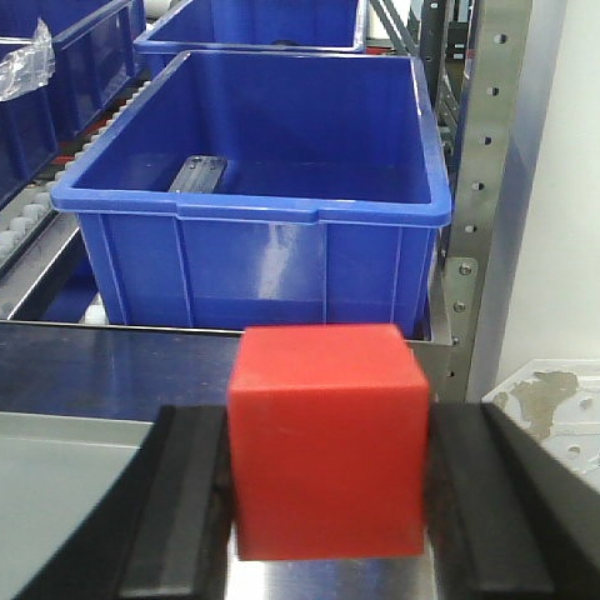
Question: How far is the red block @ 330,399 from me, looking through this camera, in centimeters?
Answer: 9.8 centimeters, roughly.

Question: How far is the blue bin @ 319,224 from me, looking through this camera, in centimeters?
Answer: 53.4 centimeters, roughly.

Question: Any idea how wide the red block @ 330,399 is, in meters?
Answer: It's about 0.033 meters across.

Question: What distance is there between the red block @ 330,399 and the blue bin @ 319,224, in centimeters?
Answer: It's about 44.1 centimeters.

